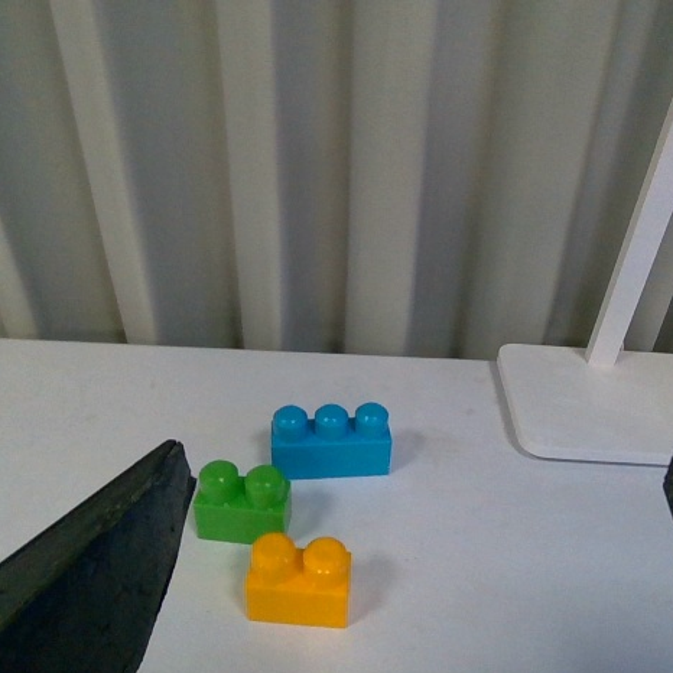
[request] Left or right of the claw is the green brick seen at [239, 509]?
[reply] left
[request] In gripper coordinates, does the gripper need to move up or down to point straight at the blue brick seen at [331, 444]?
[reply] down
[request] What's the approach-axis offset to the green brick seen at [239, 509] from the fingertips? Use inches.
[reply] 8.3 inches
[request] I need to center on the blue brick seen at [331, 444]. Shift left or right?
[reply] left
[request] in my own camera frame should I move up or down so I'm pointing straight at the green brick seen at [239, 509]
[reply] down
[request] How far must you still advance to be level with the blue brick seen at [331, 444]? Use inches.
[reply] 11.1 inches
